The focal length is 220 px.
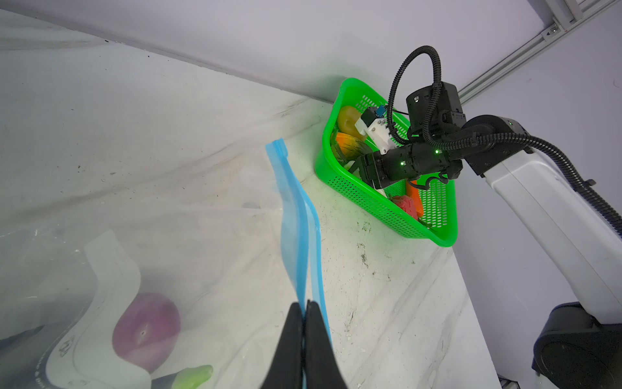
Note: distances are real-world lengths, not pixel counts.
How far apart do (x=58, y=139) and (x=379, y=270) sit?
560 mm

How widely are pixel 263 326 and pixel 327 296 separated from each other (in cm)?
12.0

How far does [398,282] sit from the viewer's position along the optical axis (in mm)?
486

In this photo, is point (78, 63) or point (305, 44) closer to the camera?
point (78, 63)

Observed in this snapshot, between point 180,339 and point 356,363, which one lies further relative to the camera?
point 356,363

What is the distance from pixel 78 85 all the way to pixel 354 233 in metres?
0.517

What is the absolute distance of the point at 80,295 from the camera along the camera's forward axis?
0.247m

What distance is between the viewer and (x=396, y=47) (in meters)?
0.500

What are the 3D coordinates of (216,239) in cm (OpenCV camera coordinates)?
(-13.7, 6.9, 33.4)

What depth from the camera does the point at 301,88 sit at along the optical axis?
1.841 feet

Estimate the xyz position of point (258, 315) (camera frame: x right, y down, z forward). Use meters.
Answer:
(-0.071, 0.173, 0.327)

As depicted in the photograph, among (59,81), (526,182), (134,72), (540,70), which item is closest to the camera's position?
(526,182)

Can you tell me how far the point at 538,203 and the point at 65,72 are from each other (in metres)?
0.645

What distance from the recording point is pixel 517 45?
21.67 inches

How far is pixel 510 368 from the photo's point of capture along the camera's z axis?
0.571 m

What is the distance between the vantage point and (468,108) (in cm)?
67.1

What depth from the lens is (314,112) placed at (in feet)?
1.793

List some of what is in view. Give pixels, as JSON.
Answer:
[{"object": "zipper", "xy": [292, 219]}]
